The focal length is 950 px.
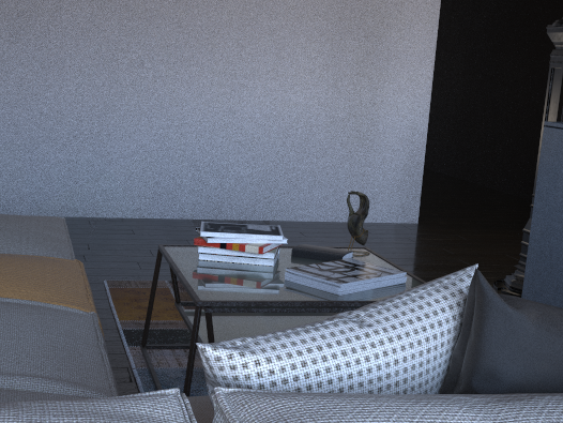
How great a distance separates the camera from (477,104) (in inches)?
360

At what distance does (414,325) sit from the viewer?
1352 mm

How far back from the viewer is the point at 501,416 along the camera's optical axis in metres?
1.13

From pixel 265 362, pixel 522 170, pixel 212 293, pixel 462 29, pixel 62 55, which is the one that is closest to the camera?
pixel 265 362

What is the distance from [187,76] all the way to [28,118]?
1031 mm

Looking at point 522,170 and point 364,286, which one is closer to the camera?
point 364,286

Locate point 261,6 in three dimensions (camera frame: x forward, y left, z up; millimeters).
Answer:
(6088, 130, 1283)

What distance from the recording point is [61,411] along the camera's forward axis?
1030 mm

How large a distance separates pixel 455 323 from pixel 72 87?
481cm

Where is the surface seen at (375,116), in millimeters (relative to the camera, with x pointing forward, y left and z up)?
(6405, -613, 625)

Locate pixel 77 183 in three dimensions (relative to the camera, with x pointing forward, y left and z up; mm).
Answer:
(5964, 1292, 178)

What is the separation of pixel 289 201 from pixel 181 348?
121 inches

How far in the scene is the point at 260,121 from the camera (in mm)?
6209

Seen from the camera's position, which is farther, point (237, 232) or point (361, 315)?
point (237, 232)

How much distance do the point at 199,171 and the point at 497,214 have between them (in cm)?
241

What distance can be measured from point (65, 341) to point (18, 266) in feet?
2.34

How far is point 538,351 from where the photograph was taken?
1326 millimetres

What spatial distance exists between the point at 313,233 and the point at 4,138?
2.00 m

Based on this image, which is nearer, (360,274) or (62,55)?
(360,274)

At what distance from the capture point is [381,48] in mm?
6338

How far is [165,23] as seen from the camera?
5946 millimetres

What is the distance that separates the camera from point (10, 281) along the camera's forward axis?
2611mm

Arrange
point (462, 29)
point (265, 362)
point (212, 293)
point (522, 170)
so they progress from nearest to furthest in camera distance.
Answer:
point (265, 362), point (212, 293), point (522, 170), point (462, 29)
